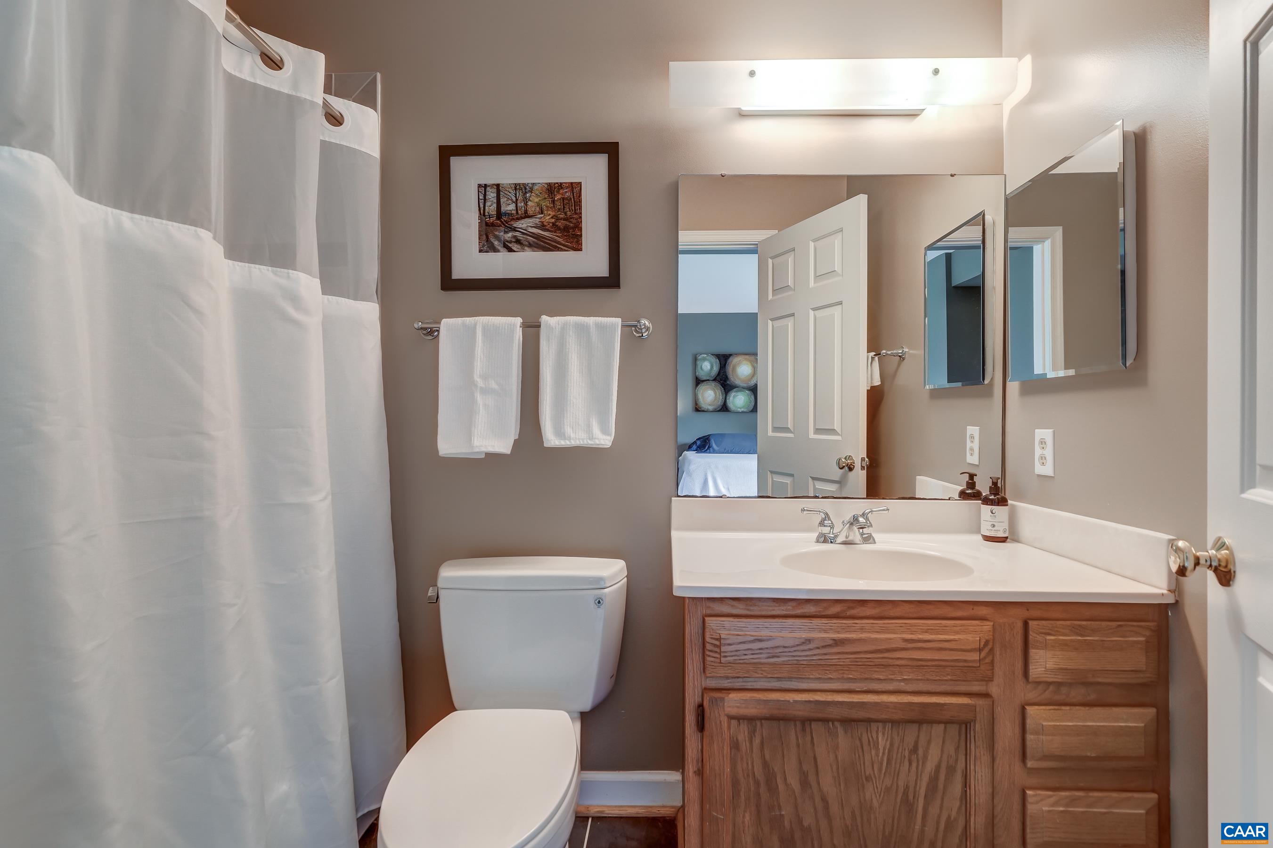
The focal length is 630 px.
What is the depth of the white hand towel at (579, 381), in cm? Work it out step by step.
Edge pixels: (579, 316), (576, 446)
Actual size ≈ 31.8 cm
Apparent size = √((579 − 576)² + (446 − 316)²) = 130 px
Distance = focal length × actual size ÷ apparent size = 630 × 31.8 ÷ 130 = 154.1 cm
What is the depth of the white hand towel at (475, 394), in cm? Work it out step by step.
Edge pixels: (480, 316), (479, 456)
Actual size ≈ 34.3 cm
Apparent size = √((480 − 479)² + (456 − 316)²) = 140 px
Distance = focal length × actual size ÷ apparent size = 630 × 34.3 ÷ 140 = 154.3 cm
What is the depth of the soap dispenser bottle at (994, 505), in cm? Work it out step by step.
Edge pixels: (994, 476), (994, 542)
Actual size ≈ 15.5 cm
Apparent size = 542 − 476 = 66 px
Distance = focal length × actual size ÷ apparent size = 630 × 15.5 ÷ 66 = 148.0 cm
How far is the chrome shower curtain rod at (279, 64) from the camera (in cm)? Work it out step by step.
Edge pixels: (225, 14), (340, 126)
Actual size ≈ 29.4 cm
Apparent size = √((340 − 225)² + (126 − 14)²) = 161 px
Distance = focal length × actual size ÷ apparent size = 630 × 29.4 ÷ 161 = 115.0 cm
